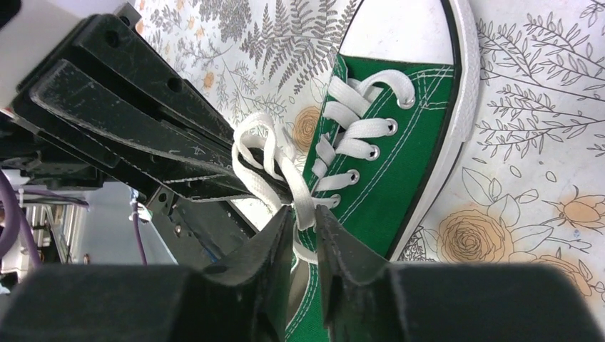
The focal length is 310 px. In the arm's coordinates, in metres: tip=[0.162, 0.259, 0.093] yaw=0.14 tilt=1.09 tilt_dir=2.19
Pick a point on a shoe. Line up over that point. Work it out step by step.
Shoe: at (394, 127)
Going straight down, the gripper lands at: (358, 206)
Error right in the image ≈ 0.023 m
Error up in the image ≈ 0.044 m
Image right, in the arm's axes = (cos(yaw), sin(yaw)) = (cos(0.14), sin(0.14)) = (0.990, 0.140)
Image up, in the arm's axes = (-sin(yaw), cos(yaw)) = (-0.140, 0.990)
Move = error right * image right + error up * image up = 0.023 * (0.990, 0.140) + 0.044 * (-0.140, 0.990) = (0.017, 0.047) m
New position = tip + move = (0.162, 0.259) + (0.017, 0.047) = (0.179, 0.306) m
Length of the move = sqrt(0.017^2 + 0.047^2) = 0.050 m
Lined up already (within 0.02 m)? 0.050 >= 0.02, so no
